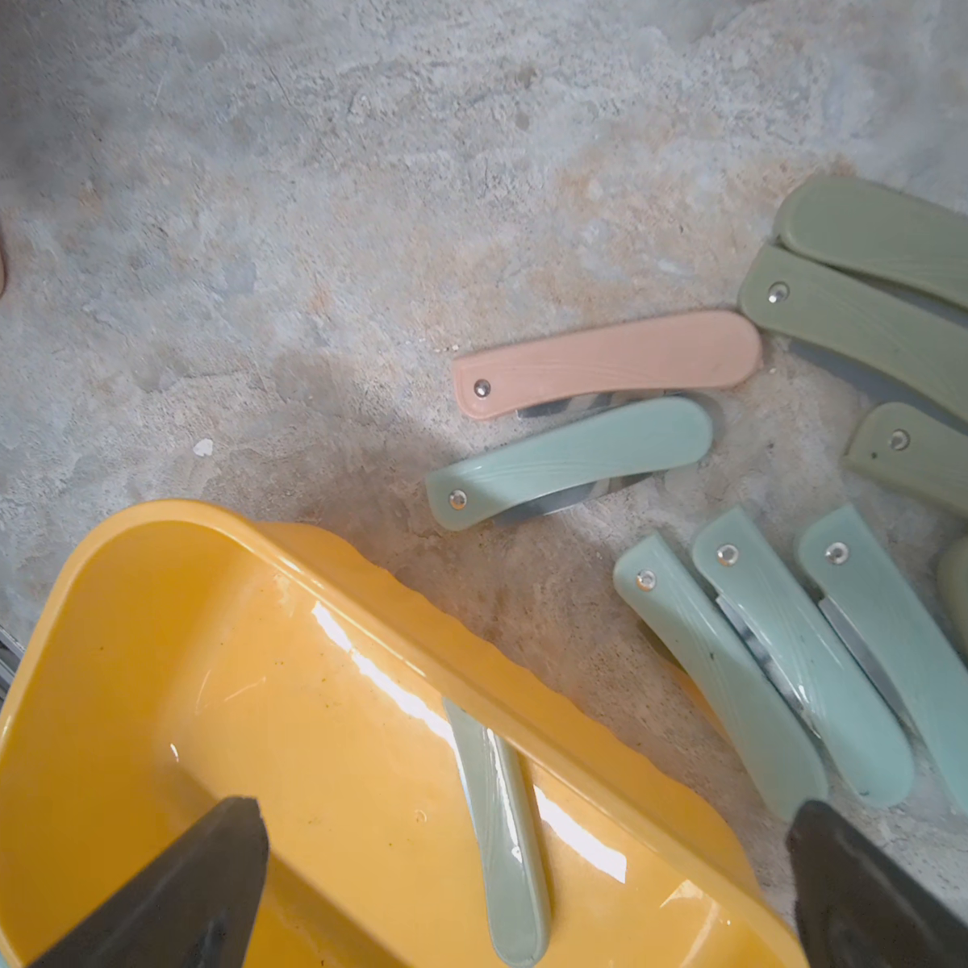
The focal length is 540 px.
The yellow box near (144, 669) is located 18 centimeters from the end effector's fingertips.
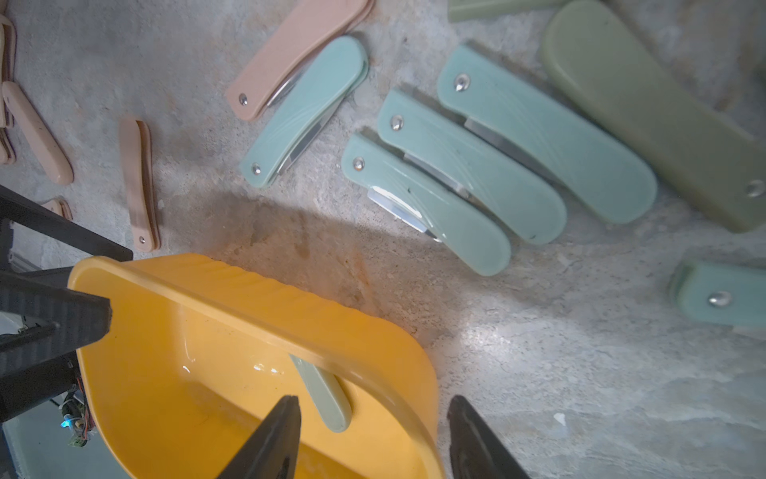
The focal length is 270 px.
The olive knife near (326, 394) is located 10 centimeters from the end effector's fingertips.
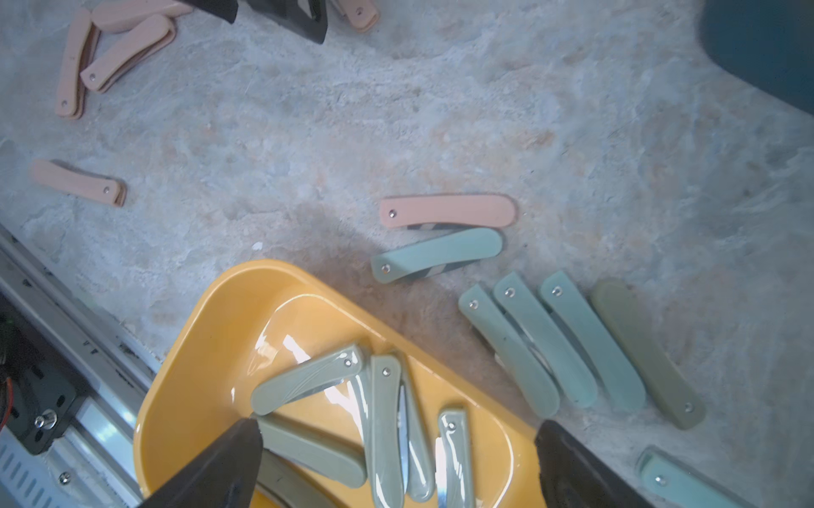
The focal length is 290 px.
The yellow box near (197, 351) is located 16 centimeters from the end effector's fingertips.
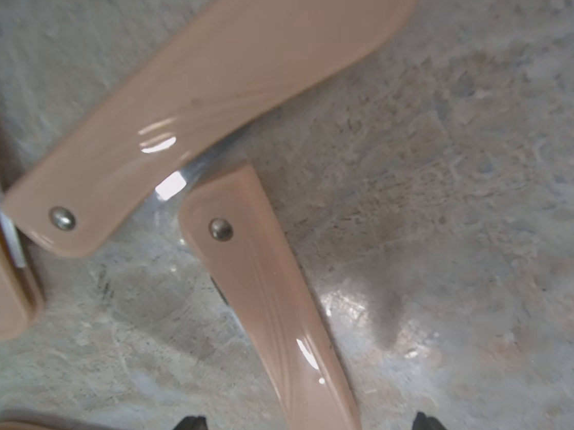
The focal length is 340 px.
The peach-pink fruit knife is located 3 centimeters from the end effector's fingertips.
